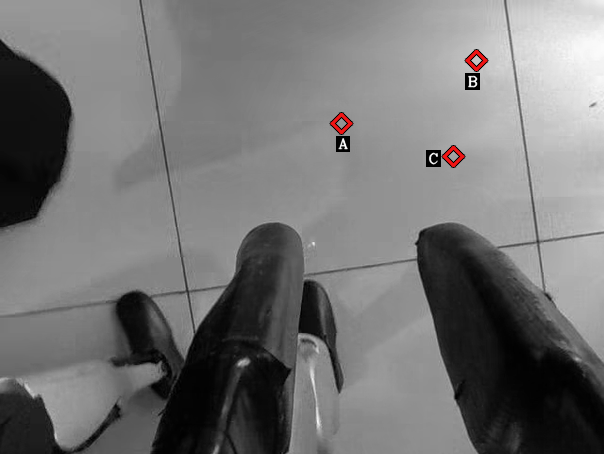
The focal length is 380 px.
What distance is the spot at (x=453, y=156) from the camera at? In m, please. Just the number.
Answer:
0.581
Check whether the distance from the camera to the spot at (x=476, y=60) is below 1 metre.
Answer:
yes
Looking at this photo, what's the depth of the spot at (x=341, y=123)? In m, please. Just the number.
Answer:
0.577
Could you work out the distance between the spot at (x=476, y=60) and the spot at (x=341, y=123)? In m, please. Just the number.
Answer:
0.228
